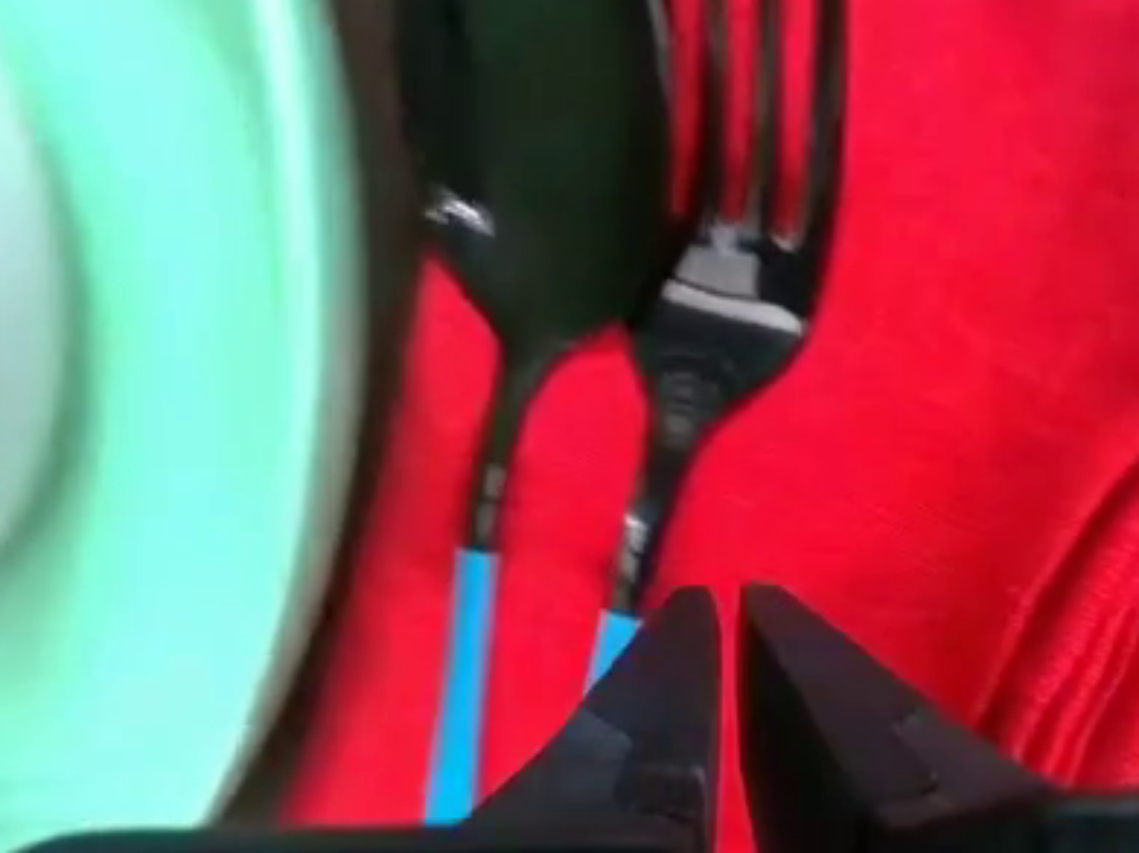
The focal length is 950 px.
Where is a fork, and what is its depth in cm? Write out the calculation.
Location: (723, 324)
Opposite edges: (653, 297), (810, 325)
Size in the image = sqrt((810 - 653)^2 + (325 - 297)^2) = 159 px
Real size ≈ 1.9 cm
Distance = focal length * real size / size in the image = 950 * 1.9 / 159 = 11.4 cm
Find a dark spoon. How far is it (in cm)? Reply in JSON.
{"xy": [531, 10], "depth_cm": 11.5}
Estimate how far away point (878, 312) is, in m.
0.109
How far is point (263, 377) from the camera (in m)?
0.146
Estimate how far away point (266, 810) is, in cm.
15.1
